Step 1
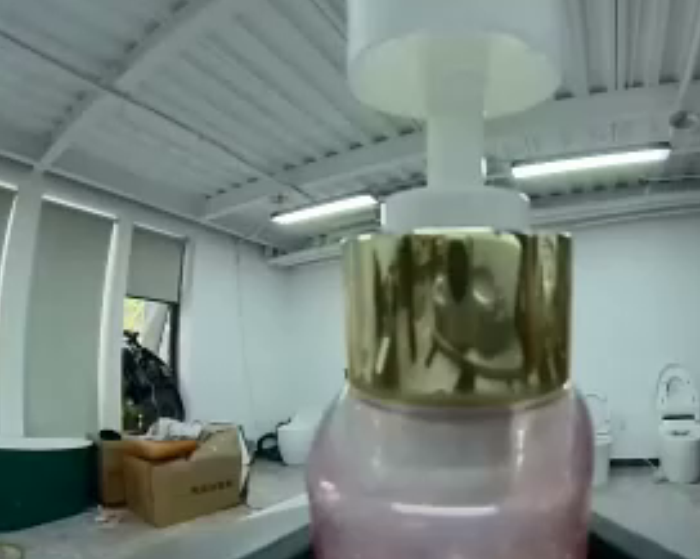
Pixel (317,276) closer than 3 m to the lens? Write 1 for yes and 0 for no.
0

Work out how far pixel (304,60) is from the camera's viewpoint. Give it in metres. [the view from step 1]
2.25 m

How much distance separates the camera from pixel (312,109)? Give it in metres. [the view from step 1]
2.73 m

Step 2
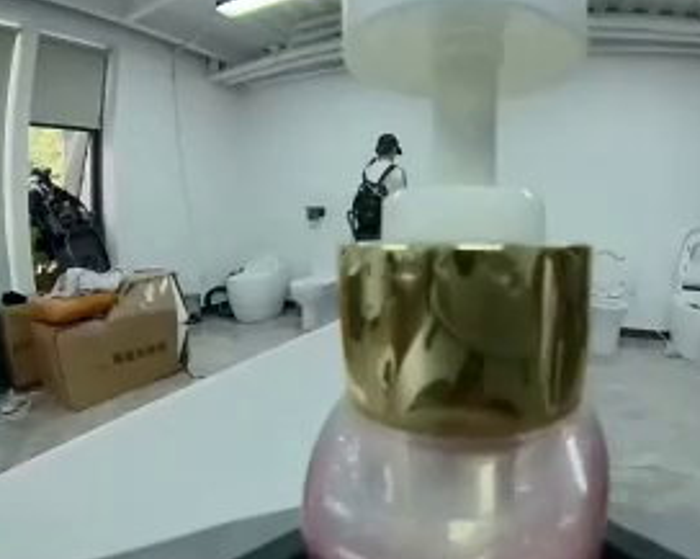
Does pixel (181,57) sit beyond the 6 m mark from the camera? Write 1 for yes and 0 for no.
0

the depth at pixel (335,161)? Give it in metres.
3.87 m

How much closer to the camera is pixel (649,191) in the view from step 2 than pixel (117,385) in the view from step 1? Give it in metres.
1.11 m

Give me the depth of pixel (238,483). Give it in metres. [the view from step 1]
2.96 m

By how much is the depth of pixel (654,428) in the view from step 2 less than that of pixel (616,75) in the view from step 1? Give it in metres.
0.56 m

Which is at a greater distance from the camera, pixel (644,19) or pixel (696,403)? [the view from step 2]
pixel (644,19)

